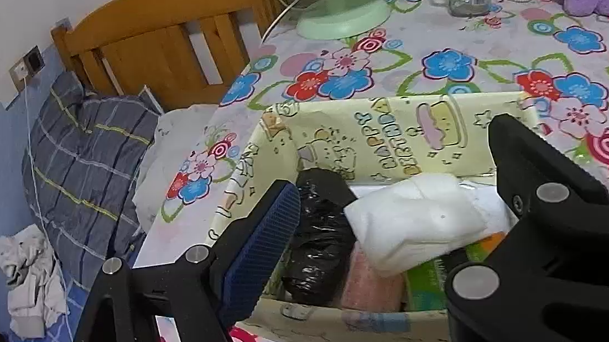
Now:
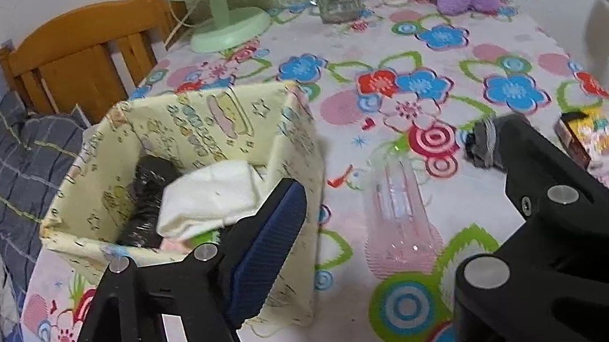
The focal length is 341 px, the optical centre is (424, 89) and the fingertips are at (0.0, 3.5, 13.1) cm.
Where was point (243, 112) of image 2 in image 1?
[461, 123]
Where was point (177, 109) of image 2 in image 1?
[371, 117]
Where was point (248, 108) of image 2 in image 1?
[470, 118]
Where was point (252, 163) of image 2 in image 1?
[457, 177]
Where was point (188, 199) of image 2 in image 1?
[407, 222]
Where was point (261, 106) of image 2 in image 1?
[485, 117]
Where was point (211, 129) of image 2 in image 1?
[411, 140]
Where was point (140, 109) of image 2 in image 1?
[310, 114]
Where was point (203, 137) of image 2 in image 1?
[396, 148]
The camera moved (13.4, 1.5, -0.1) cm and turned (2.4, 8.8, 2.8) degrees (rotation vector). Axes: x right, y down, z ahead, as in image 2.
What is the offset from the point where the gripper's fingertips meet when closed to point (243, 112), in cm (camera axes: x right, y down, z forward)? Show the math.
Match in image 1: (461, 123)
Lens distortion: too large to triangulate
Depth ~ 24.3 cm
Right of the camera ~ -14.4 cm
Down from the camera ~ 1.8 cm
From the fingertips = (right, down, depth) - fingertips = (-14.4, 1.8, 24.3) - (0.0, 3.5, 13.1) = (-14.4, -1.7, 11.2) cm
Would closing now pinch that exact spot? no
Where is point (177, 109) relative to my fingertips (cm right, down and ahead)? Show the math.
Match in image 1: (371, 117)
Lens distortion: too large to triangulate
Depth ~ 23.1 cm
Right of the camera ~ -20.7 cm
Down from the camera ~ 1.7 cm
From the fingertips = (right, down, depth) - fingertips = (-20.7, 1.7, 23.1) - (0.0, 3.5, 13.1) = (-20.7, -1.8, 10.0) cm
Would closing now pinch that exact spot? no
